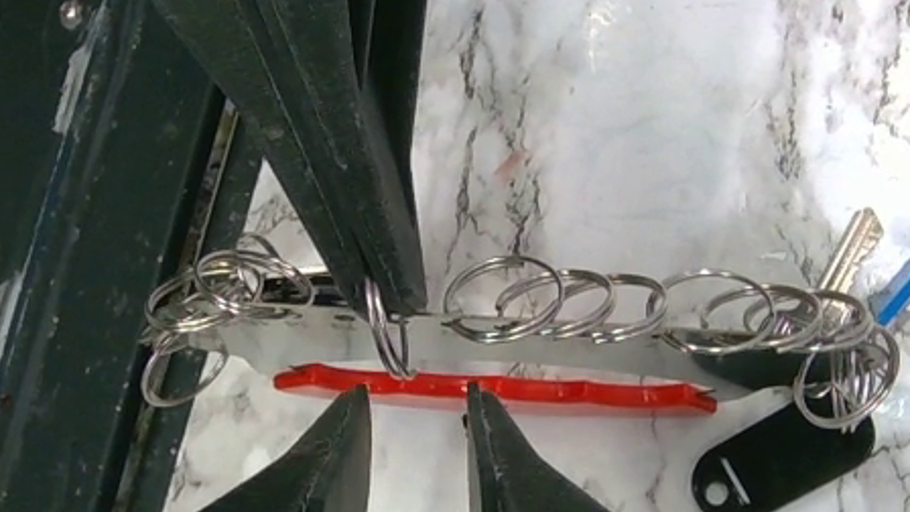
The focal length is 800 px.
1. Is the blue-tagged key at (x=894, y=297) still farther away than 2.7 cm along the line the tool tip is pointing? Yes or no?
yes
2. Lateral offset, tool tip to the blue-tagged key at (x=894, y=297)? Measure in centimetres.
right 12.2
